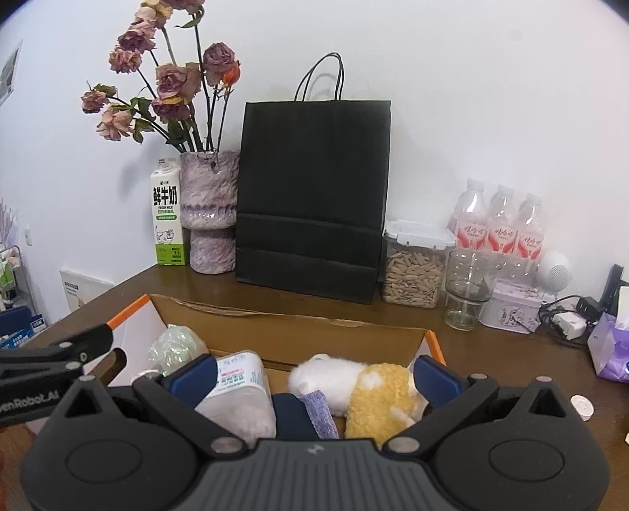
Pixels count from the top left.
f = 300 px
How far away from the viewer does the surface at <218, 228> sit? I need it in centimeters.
54.8
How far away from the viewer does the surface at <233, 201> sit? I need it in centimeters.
55.2
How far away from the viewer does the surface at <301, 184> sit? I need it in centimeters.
48.5
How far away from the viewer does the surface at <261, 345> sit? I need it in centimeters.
32.6
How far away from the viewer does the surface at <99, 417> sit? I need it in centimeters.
5.1
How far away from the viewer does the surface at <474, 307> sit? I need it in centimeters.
42.6
